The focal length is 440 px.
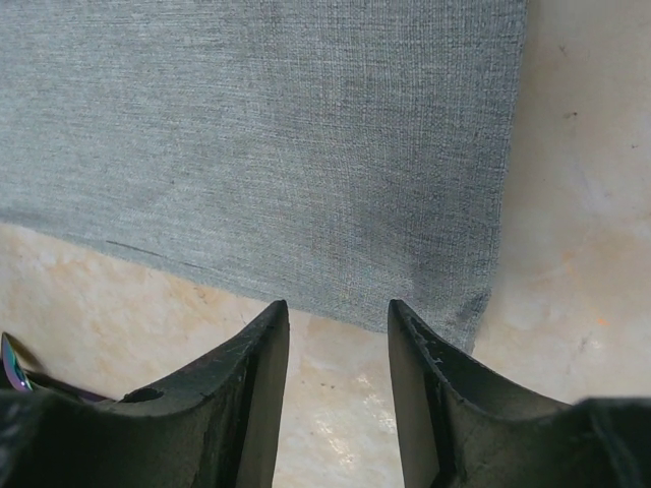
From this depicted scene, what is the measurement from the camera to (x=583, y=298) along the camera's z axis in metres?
0.134

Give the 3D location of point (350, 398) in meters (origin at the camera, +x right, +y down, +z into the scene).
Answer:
(0.013, 0.077, 0.219)

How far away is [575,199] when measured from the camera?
121 mm

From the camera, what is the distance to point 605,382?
14.5 cm

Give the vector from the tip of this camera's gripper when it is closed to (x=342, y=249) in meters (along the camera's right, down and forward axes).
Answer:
(0.002, -0.019, 0.023)

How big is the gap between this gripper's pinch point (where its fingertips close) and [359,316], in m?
0.040

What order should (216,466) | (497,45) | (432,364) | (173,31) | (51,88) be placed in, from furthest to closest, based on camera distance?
(51,88), (173,31), (497,45), (432,364), (216,466)

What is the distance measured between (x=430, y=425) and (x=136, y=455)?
4.6 centimetres

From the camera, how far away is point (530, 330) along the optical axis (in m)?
0.150

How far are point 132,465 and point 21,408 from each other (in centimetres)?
1.6

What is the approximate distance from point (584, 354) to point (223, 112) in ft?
0.507

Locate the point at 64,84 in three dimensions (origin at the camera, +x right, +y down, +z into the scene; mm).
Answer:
(-116, -71, 201)

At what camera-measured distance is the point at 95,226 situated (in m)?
0.247

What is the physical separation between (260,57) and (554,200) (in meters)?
0.104

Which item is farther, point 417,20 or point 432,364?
point 417,20

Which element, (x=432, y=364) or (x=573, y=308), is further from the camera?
(x=573, y=308)

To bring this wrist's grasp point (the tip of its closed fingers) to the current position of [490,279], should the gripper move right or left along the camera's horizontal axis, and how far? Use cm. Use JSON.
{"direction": "right", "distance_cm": 5.2}

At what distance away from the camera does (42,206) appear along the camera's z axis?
10.41 inches

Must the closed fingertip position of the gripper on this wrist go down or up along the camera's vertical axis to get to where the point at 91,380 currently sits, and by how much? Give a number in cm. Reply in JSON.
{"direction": "down", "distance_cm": 9.5}

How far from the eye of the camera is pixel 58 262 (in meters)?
0.298

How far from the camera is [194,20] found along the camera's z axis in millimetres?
152

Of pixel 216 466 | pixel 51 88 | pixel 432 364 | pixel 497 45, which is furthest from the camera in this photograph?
pixel 51 88

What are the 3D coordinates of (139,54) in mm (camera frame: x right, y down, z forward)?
(-71, -72, 171)

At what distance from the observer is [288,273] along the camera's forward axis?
193 mm

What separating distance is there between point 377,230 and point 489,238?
39mm

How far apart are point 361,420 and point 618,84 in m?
0.185

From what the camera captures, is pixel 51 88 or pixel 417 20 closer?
pixel 417 20
